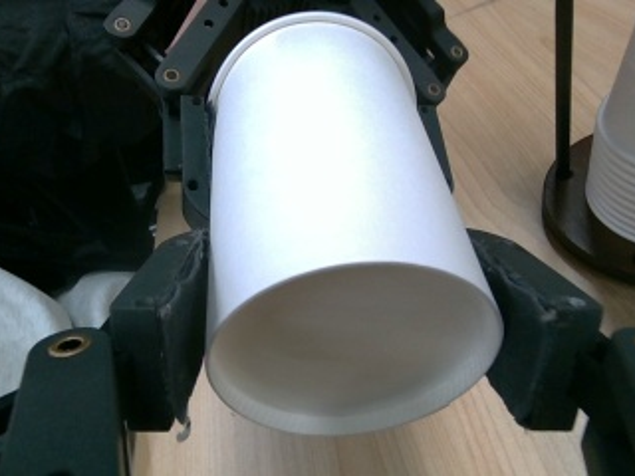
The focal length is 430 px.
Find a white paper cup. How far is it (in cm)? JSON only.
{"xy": [354, 330], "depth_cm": 7.8}
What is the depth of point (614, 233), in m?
0.210
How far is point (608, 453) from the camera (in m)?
0.062
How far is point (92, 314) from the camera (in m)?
0.325
